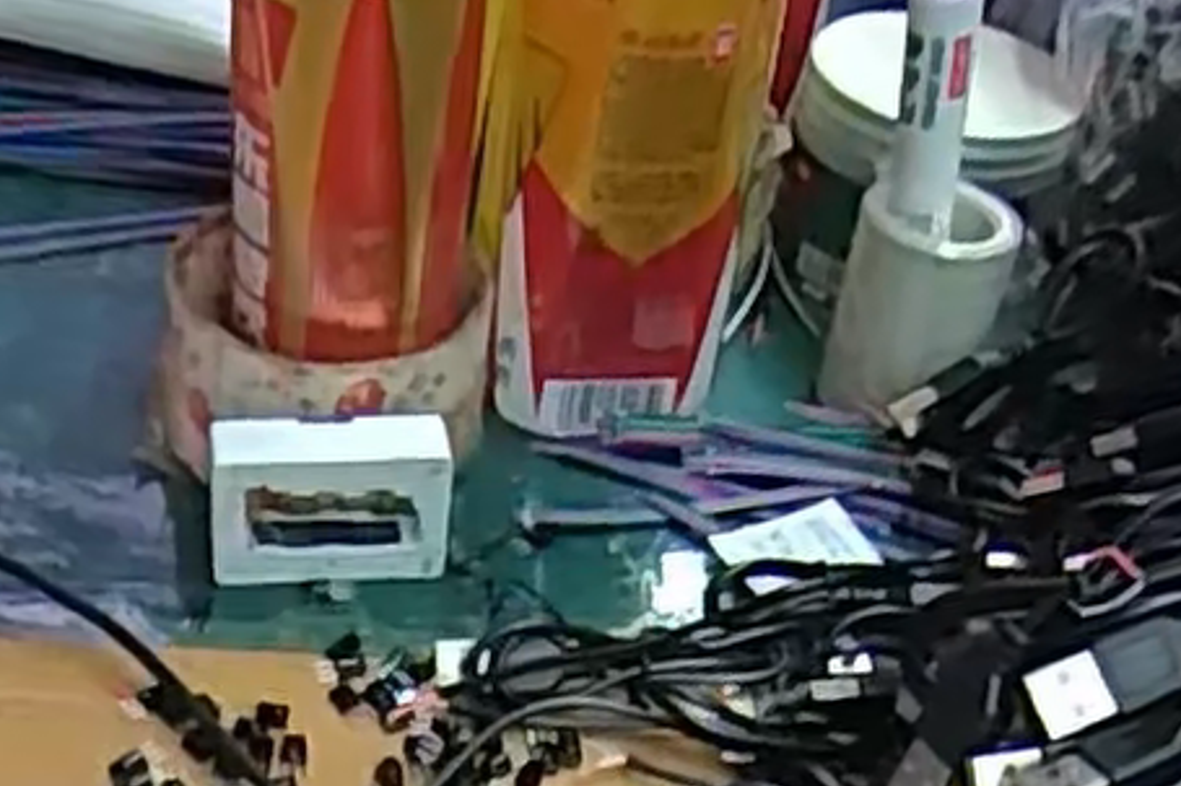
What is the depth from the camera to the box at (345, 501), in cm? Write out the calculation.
Opposite edges: (209, 501), (452, 501)
Real size across the view ≈ 5.8 cm
Size in pixels = 452 - 209 = 243 px
Focal length ≈ 1750 px
Depth = focal length · real size / size in pixels = 1750 · 5.8 / 243 = 41.8 cm
